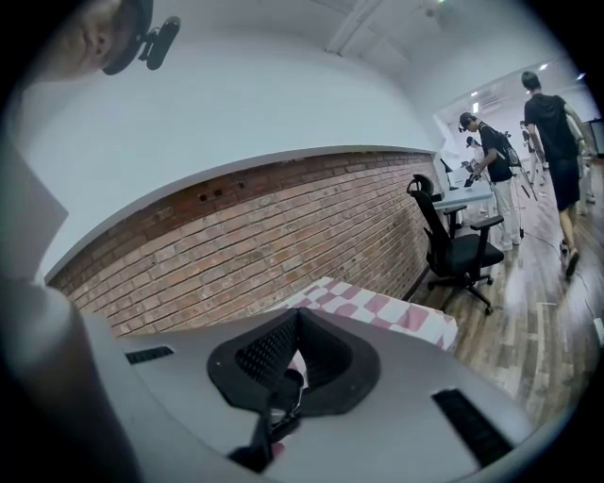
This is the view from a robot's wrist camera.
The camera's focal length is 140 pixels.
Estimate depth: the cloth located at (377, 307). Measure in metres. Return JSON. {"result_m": 0.398}
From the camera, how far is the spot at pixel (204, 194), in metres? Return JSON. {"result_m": 0.577}
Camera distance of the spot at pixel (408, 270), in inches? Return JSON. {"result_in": 45.8}
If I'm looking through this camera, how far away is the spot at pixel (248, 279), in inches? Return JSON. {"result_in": 25.2}
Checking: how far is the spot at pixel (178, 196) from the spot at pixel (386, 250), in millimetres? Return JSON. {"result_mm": 1368}
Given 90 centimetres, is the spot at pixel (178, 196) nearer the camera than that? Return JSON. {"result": true}
